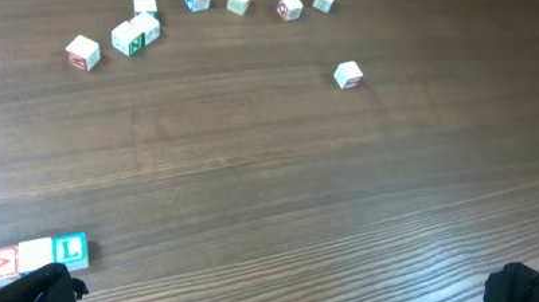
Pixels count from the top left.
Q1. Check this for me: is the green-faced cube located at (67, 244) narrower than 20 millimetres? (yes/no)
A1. no

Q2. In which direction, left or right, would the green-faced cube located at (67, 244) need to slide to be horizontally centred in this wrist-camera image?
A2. right

